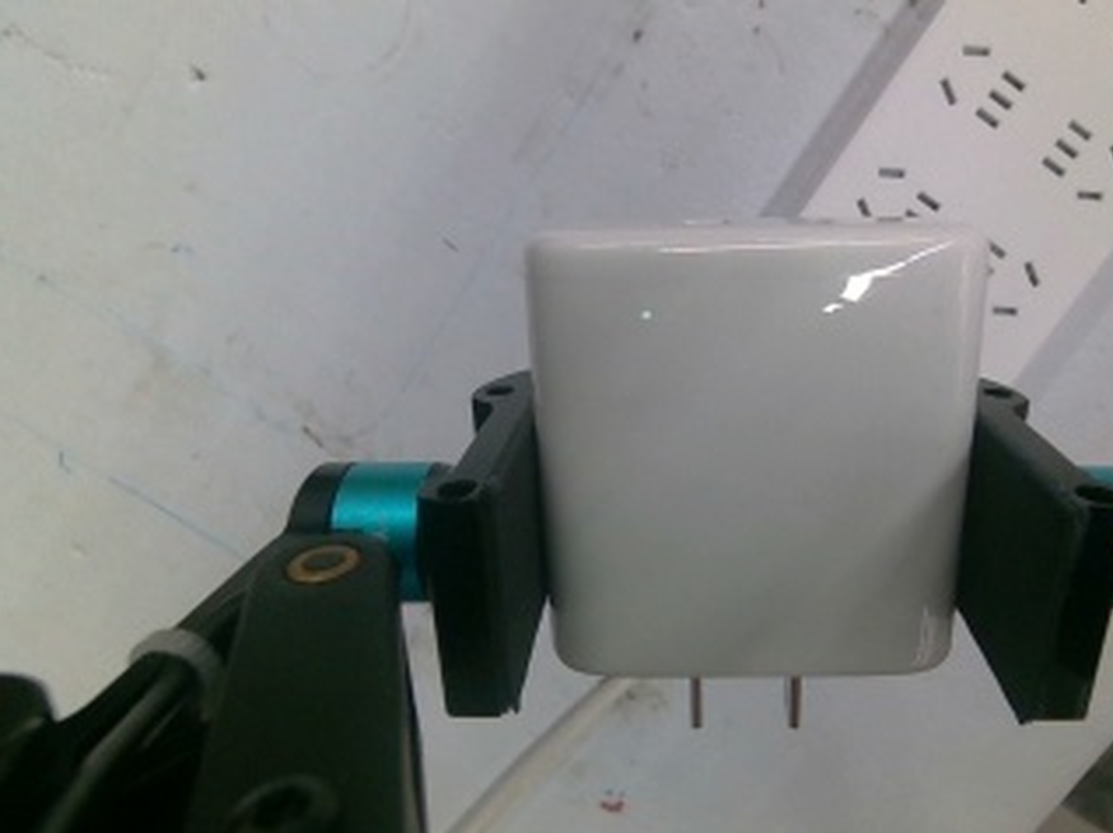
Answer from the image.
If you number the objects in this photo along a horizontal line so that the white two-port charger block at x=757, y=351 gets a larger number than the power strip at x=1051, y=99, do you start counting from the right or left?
right
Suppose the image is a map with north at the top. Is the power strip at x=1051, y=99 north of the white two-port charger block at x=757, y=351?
yes
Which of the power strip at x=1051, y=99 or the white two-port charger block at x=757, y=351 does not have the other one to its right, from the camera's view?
the power strip
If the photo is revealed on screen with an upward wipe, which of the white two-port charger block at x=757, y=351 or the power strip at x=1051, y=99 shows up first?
the white two-port charger block
